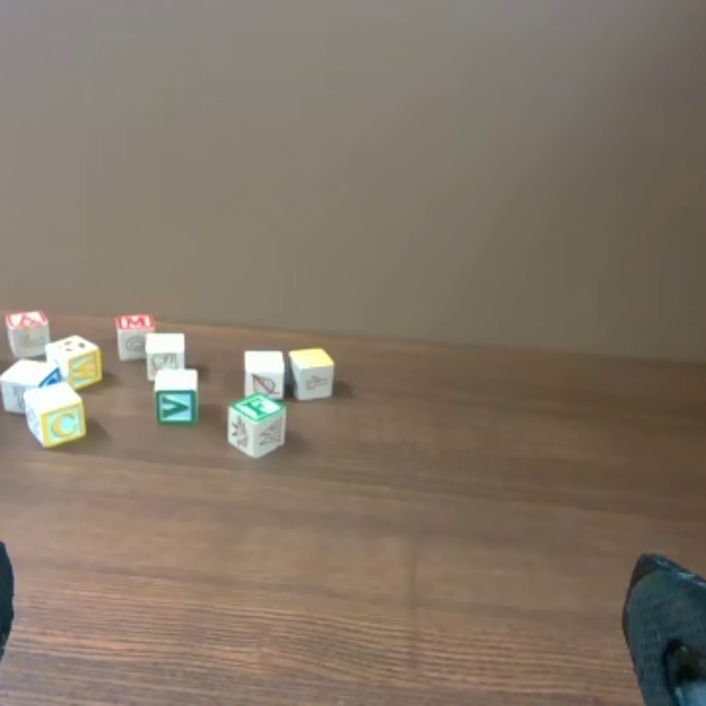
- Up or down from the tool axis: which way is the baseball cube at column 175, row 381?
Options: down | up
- down
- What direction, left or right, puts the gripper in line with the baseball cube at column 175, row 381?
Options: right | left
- left
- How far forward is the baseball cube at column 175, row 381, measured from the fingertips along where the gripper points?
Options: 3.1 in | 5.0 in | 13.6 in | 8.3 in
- 13.6 in
